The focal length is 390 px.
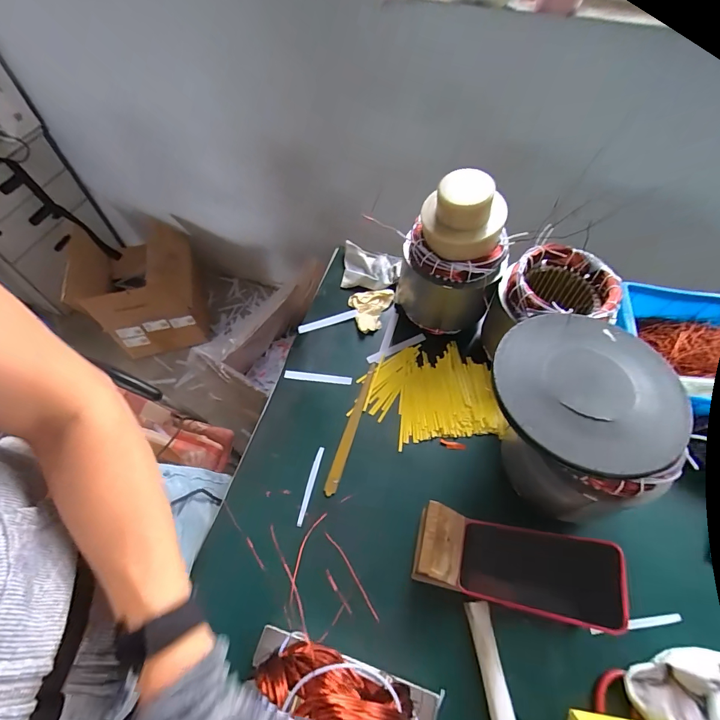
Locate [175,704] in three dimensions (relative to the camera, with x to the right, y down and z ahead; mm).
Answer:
(-116, 218, 243)

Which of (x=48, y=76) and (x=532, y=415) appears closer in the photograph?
(x=532, y=415)

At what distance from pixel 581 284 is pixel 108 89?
4.802 ft

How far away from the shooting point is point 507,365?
16.96 inches

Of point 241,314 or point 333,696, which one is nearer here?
point 333,696

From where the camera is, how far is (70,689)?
0.269 m

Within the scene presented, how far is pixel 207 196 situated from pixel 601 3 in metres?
1.207

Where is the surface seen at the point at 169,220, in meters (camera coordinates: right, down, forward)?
(-0.711, -0.521, 1.436)

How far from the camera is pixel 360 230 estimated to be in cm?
125.6

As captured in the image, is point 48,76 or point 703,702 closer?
point 703,702

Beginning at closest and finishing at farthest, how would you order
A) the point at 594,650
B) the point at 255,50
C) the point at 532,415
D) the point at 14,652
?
the point at 14,652, the point at 532,415, the point at 594,650, the point at 255,50

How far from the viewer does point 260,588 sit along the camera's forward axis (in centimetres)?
44.9

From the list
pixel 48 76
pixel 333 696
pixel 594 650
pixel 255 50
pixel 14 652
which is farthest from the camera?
pixel 48 76

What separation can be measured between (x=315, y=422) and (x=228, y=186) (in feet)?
3.690

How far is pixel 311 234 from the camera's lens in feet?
4.494

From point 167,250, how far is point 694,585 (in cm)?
169.2

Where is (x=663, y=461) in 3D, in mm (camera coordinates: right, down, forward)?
(287, 96, 364)

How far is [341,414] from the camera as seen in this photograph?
58.8cm

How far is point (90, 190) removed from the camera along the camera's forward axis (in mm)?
1385

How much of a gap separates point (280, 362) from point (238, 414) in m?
0.289

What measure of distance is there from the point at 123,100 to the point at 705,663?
5.841ft

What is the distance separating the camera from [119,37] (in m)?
1.066

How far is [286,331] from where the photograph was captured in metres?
1.301
